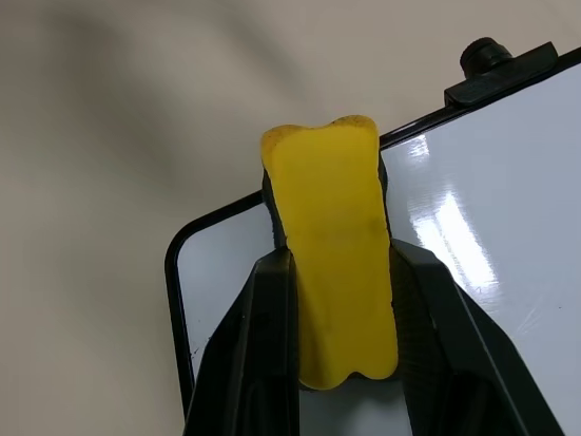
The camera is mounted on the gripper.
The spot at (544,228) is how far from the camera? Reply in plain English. Relative to the camera, the spot at (544,228) sits at a depth of 0.102 meters.
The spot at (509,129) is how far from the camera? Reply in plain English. Relative to the camera, the spot at (509,129) sits at a depth of 0.113 meters.
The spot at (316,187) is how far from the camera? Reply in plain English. Relative to the camera, the spot at (316,187) sits at a depth of 0.101 meters.
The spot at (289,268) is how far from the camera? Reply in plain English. Relative to the camera, the spot at (289,268) sits at a depth of 0.089 meters.
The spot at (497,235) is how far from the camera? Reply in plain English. Relative to the camera, the spot at (497,235) sits at a depth of 0.105 meters.
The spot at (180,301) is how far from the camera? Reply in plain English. Relative to the camera, the spot at (180,301) sits at a depth of 0.123 meters.
